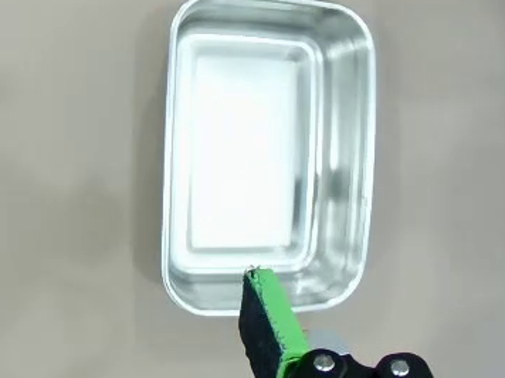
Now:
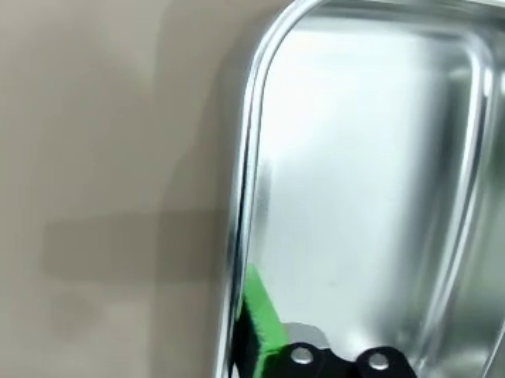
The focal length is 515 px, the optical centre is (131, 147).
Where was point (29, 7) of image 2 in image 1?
[69, 22]
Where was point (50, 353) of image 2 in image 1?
[68, 220]
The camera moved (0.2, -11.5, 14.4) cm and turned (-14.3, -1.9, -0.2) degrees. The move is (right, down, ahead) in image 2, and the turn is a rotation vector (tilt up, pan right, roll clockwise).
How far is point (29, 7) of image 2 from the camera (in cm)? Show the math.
Match in image 1: (69, 22)
Lens distortion: too large to triangulate
Depth ≈ 15.1 cm
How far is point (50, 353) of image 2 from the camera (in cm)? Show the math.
Match in image 1: (68, 220)
Lens distortion: too large to triangulate
Depth ≈ 18.7 cm
